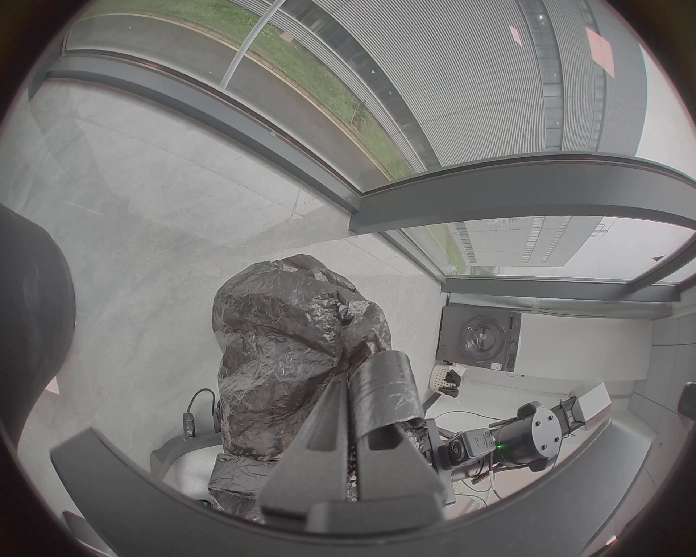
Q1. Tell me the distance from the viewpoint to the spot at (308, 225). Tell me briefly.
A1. It's 60.3 centimeters away.

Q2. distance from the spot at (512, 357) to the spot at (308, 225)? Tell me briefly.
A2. Approximately 198.6 centimeters.

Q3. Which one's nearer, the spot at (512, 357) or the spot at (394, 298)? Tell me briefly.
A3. I'd say the spot at (394, 298).

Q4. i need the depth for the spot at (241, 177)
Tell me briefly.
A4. The spot at (241, 177) sits about 43.5 centimeters away.

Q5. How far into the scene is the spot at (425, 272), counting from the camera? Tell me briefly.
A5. Looks like 135.1 centimeters.

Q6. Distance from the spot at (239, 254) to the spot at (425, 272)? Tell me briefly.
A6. Estimated: 125.0 centimeters.

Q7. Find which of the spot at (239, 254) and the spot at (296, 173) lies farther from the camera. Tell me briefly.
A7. That's the spot at (296, 173).

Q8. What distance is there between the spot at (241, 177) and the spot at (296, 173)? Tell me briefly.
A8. 17.7 centimeters or so.

